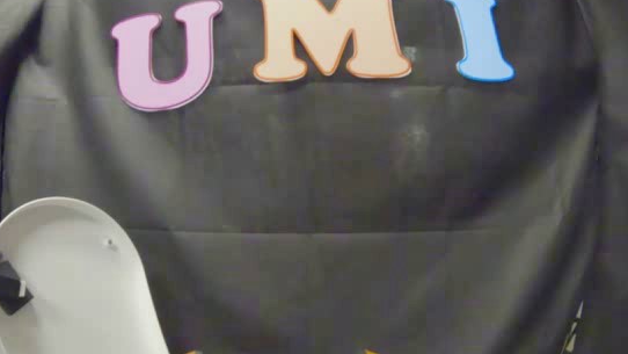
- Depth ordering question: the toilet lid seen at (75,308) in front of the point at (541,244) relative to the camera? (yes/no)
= yes
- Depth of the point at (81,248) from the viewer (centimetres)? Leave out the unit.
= 55.6
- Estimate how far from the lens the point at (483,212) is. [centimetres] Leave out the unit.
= 84.2
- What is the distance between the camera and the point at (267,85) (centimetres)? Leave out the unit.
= 81.7
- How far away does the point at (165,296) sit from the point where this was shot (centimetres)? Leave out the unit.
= 80.8
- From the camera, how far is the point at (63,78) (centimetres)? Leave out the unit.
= 83.0
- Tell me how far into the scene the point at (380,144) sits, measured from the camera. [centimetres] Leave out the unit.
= 82.4
